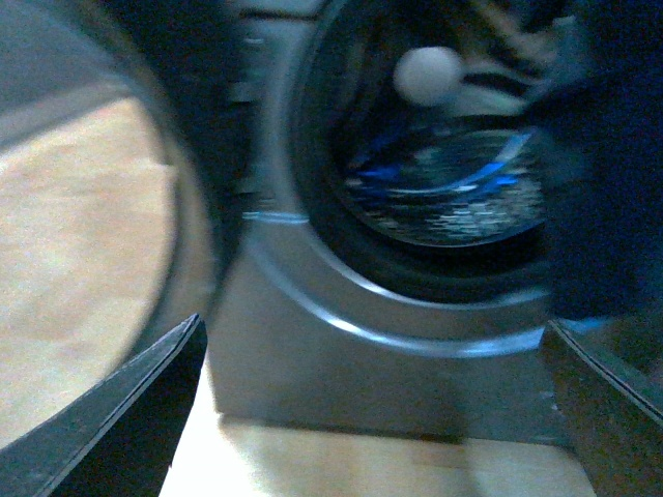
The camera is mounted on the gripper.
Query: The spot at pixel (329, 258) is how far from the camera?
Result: 18.7 inches
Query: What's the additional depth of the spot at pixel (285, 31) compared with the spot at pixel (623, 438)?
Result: 10.7 inches
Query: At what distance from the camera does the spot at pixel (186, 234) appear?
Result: 11.0 inches
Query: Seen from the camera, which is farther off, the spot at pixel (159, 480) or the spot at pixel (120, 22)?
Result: The spot at pixel (120, 22)
